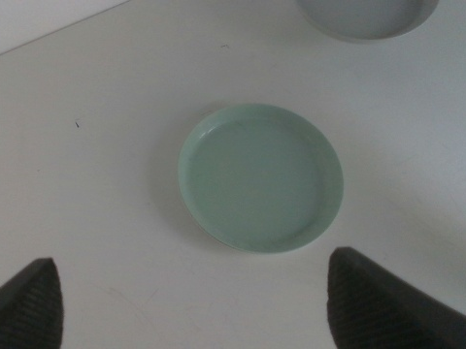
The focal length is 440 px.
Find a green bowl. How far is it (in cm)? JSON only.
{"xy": [259, 174], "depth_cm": 52.8}
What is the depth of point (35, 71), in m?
0.578
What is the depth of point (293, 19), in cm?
64.4
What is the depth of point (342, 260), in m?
0.108
